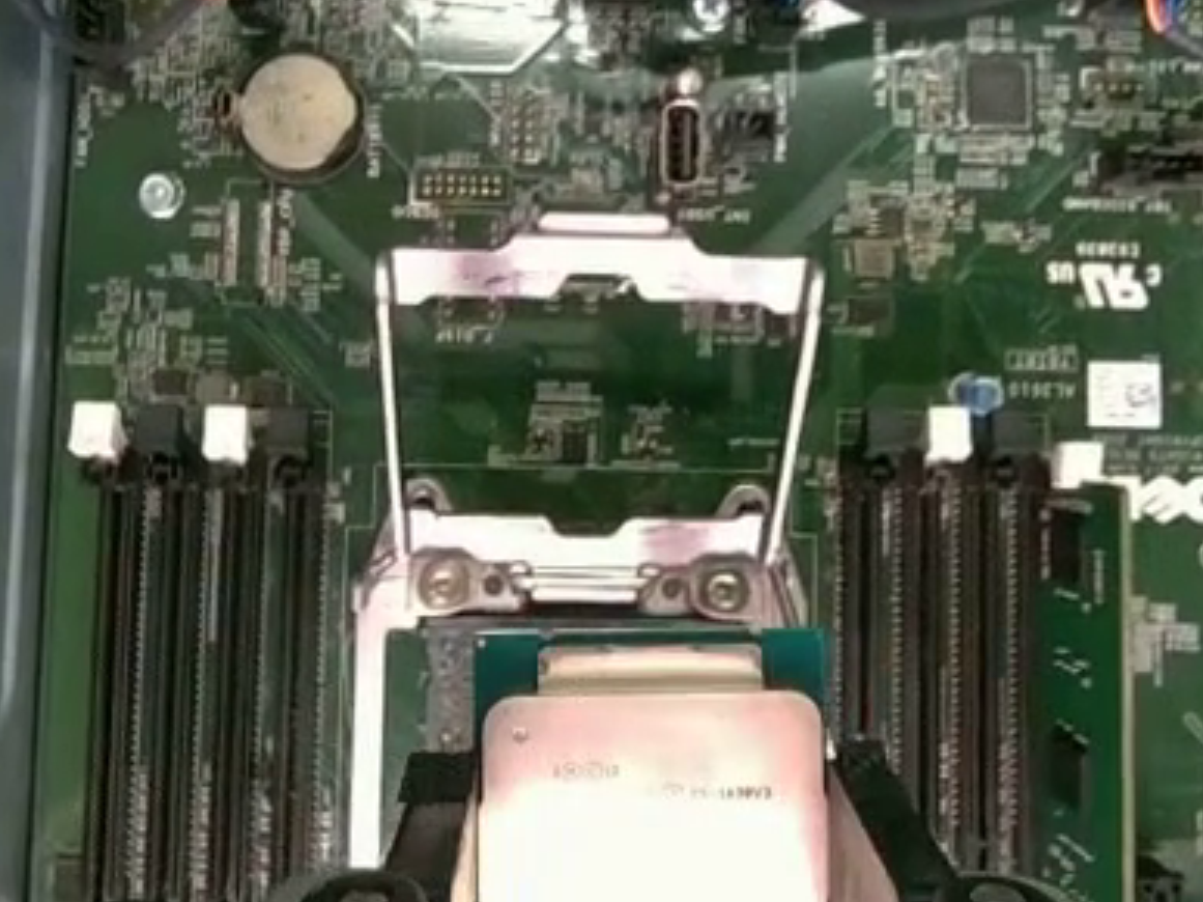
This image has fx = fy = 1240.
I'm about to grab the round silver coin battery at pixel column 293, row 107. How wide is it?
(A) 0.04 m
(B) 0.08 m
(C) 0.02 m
C
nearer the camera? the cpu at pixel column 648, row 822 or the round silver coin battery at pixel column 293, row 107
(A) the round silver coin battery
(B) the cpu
B
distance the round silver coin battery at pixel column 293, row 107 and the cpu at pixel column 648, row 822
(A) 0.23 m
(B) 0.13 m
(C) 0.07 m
B
